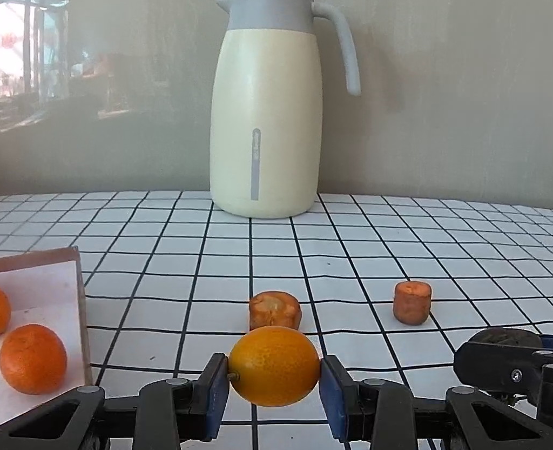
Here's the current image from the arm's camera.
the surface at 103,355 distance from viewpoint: 23.4 centimetres
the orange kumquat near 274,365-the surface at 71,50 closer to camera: The orange kumquat near 274,365
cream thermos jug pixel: 267,110
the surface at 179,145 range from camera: 56.2 centimetres
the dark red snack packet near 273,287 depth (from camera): No dark red snack packet visible
